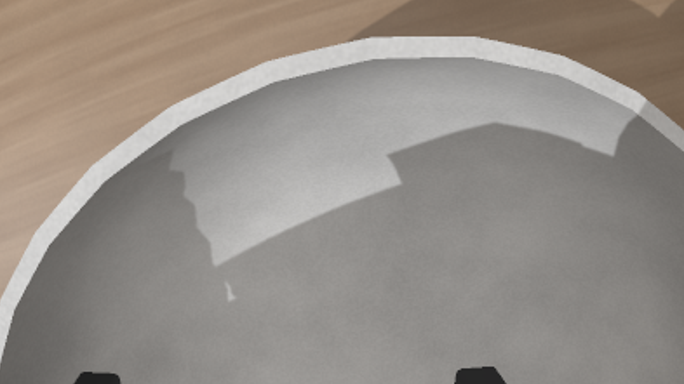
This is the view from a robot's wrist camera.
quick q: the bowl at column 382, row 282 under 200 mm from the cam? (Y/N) Y
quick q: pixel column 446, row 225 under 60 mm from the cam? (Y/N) N
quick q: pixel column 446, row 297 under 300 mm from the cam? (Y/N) Y
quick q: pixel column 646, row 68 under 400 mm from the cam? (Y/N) Y
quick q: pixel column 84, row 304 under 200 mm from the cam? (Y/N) Y
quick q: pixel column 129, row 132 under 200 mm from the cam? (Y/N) Y
